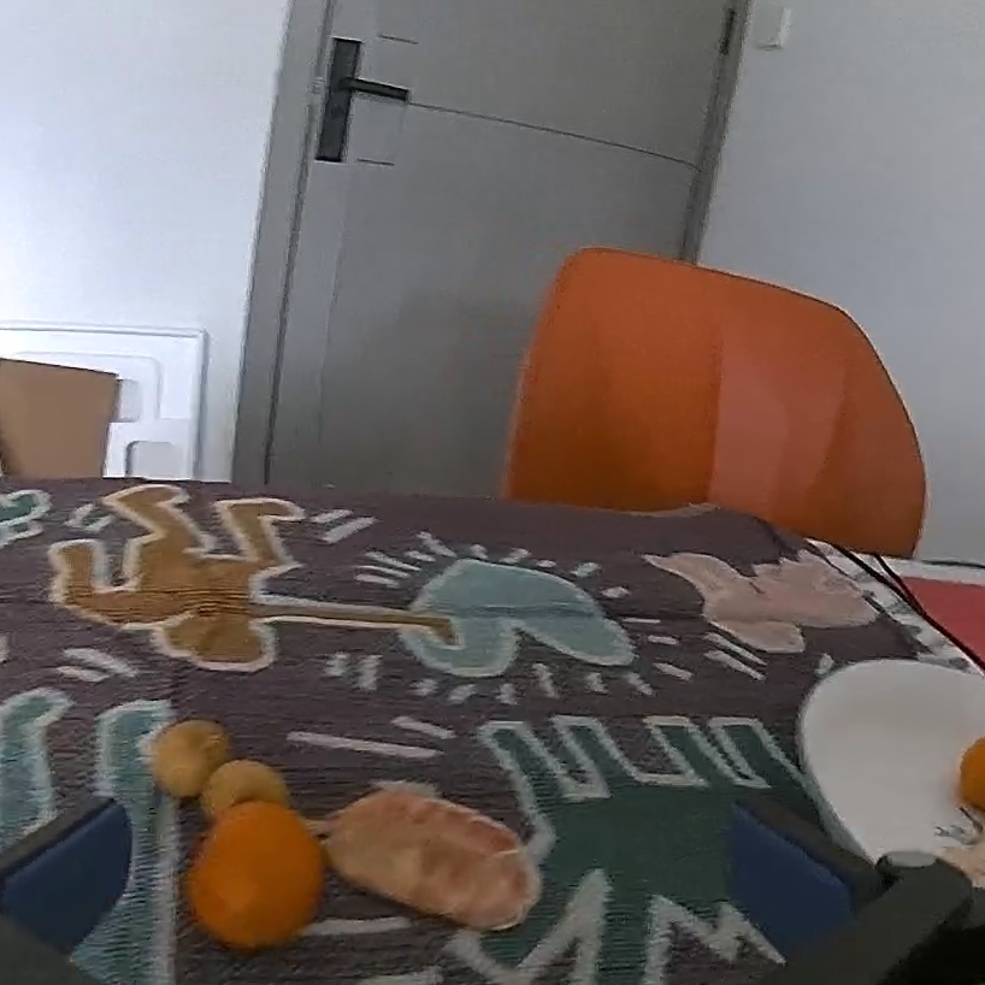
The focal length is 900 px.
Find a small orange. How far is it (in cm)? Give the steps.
Location: (257, 871)
Edges: (199, 850), (317, 902)
Size in pixels = sqrt((317 - 199)^2 + (902 - 850)^2) = 129 px
True size ≈ 3.6 cm
Depth = focal length * true size / size in pixels = 900 * 3.6 / 129 = 25.1 cm
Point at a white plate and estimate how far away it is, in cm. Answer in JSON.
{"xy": [885, 730], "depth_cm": 36.9}
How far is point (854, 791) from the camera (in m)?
0.334
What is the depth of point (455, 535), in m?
0.518
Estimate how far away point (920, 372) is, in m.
1.141
